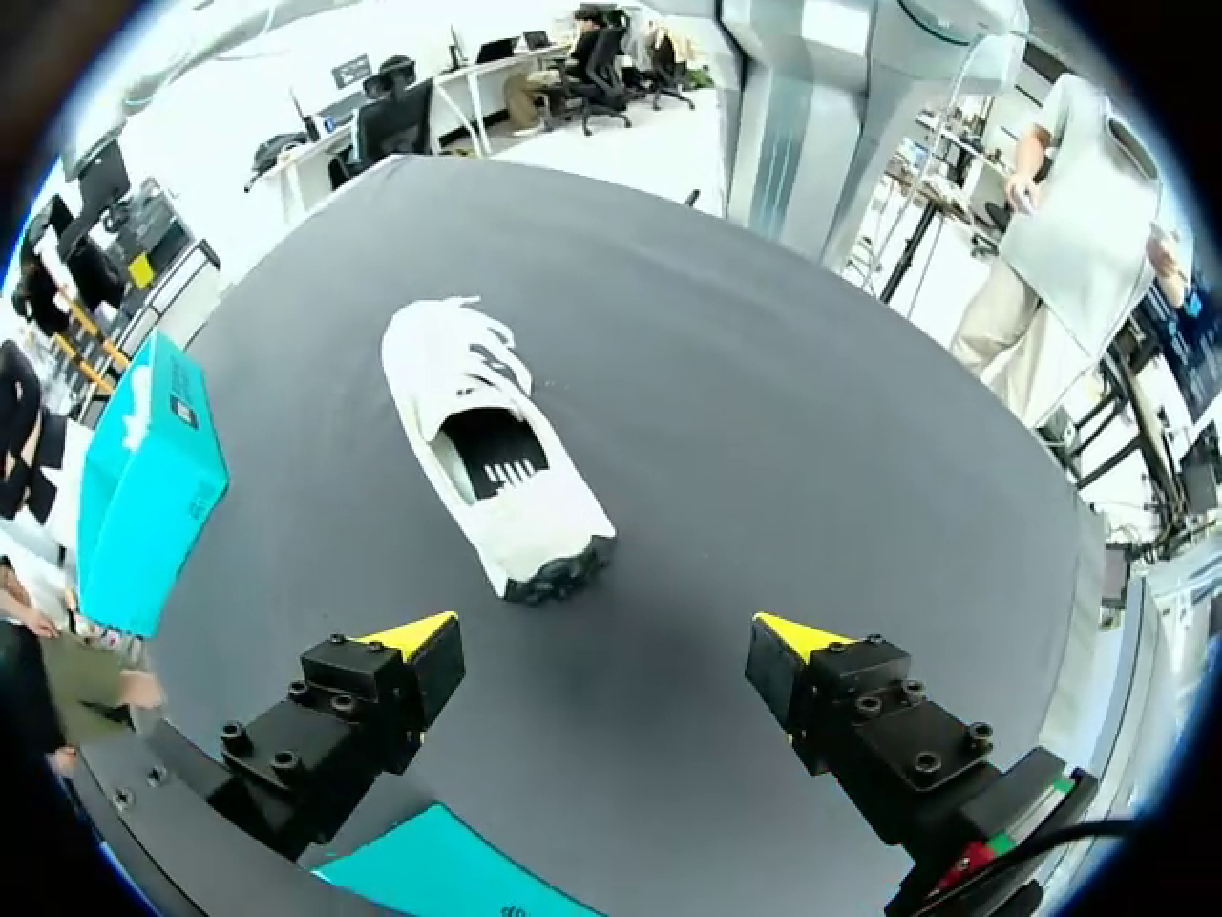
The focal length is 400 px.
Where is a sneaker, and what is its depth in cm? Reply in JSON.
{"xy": [554, 526], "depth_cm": 19.0}
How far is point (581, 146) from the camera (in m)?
2.154
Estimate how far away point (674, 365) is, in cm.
34.0
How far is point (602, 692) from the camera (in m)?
0.235
